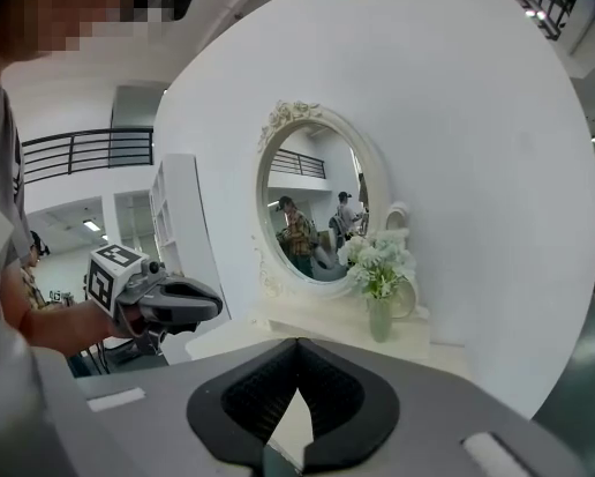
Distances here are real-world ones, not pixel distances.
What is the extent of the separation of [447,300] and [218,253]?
4.262 feet

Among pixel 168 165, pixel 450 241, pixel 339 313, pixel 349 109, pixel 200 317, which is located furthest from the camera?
pixel 168 165

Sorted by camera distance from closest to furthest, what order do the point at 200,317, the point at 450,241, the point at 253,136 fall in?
1. the point at 200,317
2. the point at 450,241
3. the point at 253,136

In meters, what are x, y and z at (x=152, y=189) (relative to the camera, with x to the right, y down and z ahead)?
(-1.518, -0.527, 1.501)

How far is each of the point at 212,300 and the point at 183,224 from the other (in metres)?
1.201

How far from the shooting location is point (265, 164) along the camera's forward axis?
0.692 m

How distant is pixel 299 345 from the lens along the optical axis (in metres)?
0.097

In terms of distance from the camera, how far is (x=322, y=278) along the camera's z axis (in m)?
0.639

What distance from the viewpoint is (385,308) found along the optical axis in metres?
0.368

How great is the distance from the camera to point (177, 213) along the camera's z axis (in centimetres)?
112.2

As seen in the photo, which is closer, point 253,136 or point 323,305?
point 323,305

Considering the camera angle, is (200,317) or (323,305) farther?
(323,305)

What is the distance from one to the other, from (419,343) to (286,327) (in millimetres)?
465

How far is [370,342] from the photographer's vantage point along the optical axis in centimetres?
40.1

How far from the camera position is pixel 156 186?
1416 mm

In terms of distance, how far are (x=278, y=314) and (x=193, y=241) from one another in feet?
3.032

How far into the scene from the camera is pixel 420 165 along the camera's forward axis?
36.5 centimetres

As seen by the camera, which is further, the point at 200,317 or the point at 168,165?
the point at 168,165

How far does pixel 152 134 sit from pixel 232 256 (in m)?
3.534

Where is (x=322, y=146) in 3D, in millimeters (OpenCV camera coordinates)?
(80, -301, 530)

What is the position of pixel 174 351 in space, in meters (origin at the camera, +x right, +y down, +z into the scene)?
(-0.898, 0.811, 0.965)

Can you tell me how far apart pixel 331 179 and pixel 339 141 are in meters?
0.120

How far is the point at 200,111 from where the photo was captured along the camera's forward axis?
1.059m
